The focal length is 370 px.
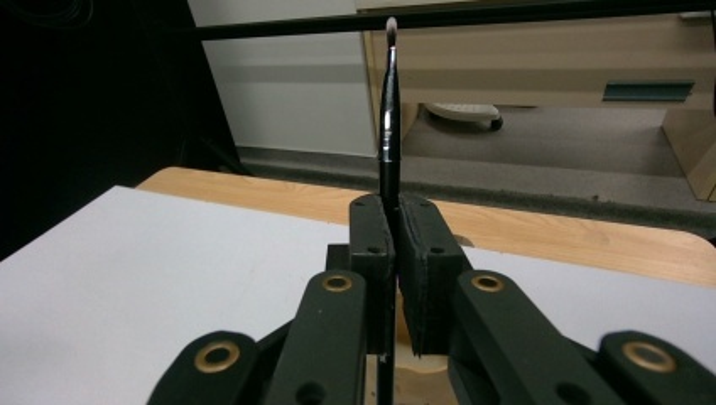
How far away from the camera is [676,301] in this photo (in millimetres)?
303

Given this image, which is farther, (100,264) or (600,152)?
(600,152)

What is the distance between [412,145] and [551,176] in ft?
2.107

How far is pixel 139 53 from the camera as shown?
4.530 ft

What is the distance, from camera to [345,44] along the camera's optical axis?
1.387 m

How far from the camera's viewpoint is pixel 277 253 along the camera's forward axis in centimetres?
41.9

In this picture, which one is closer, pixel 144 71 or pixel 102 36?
pixel 102 36

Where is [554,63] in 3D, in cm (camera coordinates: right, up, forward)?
(64.1, 45.2, 118.3)

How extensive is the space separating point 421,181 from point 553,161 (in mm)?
569

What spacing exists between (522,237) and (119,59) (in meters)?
1.515

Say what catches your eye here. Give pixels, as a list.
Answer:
- thin brush [389, 127]

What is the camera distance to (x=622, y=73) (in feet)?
3.697

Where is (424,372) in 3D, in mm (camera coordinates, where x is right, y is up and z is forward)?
(39, -97, 209)

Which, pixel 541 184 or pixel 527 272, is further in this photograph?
pixel 541 184

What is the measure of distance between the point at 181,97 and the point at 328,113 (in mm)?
593

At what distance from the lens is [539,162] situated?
1.564m

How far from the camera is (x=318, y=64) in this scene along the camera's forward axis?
57.91 inches

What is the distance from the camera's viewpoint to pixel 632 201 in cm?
130.4
